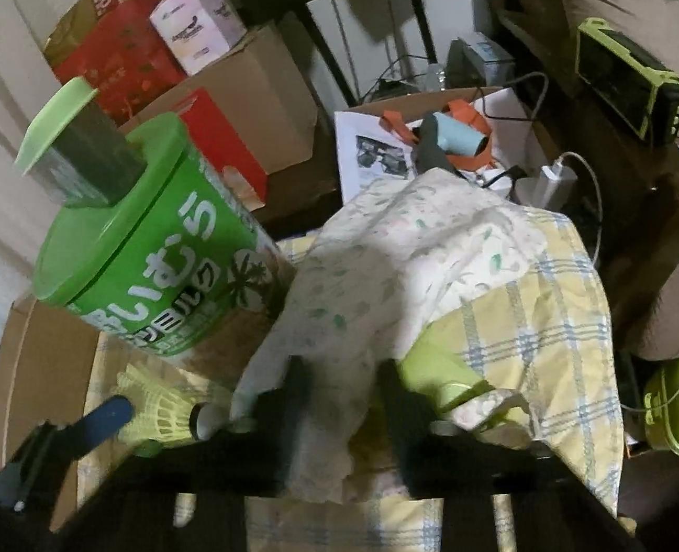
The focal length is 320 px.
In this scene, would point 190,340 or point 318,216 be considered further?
point 318,216

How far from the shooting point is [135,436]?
0.161 metres

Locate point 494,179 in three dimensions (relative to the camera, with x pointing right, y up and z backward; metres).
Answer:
(0.236, 0.148, -0.434)

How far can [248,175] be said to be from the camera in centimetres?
53.5

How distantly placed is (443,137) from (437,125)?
25mm

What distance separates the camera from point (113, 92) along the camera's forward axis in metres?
0.409

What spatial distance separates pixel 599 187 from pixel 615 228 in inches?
2.00

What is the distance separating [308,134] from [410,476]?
2.080 feet

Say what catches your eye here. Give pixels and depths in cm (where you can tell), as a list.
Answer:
- white cloth (401, 260): 12.8 cm
- cardboard box (32, 368)
- canister (152, 260): 9.7 cm
- brown sofa (665, 18)

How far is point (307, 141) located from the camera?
577 mm

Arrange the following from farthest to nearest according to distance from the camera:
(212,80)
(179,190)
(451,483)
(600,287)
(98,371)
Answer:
(212,80) > (98,371) > (600,287) > (179,190) > (451,483)

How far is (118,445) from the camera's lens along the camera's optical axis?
0.205 meters

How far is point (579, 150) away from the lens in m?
0.313

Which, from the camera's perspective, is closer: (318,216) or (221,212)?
(221,212)

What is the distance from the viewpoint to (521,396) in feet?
0.406

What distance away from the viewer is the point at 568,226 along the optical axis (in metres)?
0.179

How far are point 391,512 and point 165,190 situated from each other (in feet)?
0.570

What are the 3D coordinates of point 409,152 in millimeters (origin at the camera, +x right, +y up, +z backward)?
(120, 212, -514)
